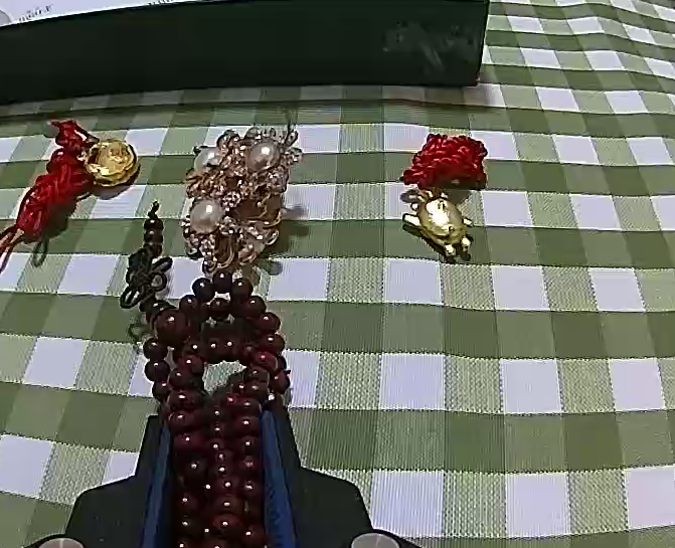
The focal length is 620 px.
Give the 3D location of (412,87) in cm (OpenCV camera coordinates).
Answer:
(2.8, -6.5, 21.0)

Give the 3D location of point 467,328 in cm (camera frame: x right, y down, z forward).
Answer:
(3.2, 1.3, 14.7)

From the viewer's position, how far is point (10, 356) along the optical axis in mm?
141

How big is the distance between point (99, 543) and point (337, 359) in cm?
7.4

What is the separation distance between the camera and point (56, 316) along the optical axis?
14.9 centimetres

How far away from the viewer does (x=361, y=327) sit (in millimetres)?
147

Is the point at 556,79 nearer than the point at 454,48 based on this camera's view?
No

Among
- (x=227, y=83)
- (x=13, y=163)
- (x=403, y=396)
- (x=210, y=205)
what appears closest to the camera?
(x=403, y=396)

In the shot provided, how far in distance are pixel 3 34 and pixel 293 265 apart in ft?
0.46

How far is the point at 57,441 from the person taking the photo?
12.6 centimetres

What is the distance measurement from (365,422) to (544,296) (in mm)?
58

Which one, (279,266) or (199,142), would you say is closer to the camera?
(279,266)

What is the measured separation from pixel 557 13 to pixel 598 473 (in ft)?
0.69

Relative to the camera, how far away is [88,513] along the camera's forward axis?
0.08 metres

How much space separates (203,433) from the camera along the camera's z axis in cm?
11.7

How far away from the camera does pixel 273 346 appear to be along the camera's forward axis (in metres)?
0.13

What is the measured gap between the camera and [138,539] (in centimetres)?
7.9

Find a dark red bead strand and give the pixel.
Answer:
(219, 412)
